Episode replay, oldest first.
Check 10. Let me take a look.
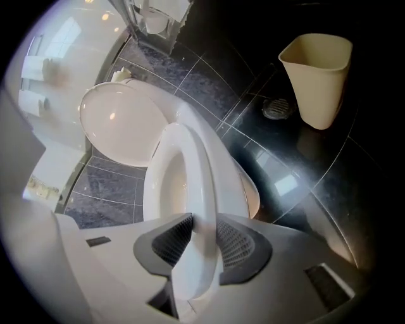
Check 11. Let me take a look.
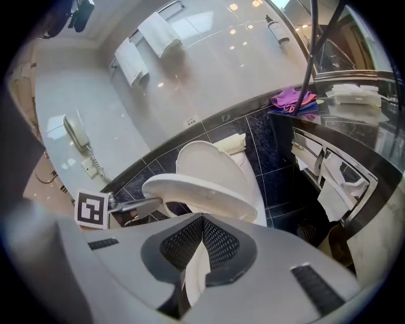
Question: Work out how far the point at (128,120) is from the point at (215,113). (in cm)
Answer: 61.6 centimeters

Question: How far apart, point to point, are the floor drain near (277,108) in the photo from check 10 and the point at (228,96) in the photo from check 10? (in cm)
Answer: 34.5 centimeters

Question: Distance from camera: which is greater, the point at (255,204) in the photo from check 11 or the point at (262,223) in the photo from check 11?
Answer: The point at (255,204) in the photo from check 11

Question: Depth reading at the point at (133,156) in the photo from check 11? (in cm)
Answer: 54.8 centimeters

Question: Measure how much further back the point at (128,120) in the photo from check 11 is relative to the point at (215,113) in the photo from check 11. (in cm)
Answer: 9.3 centimeters

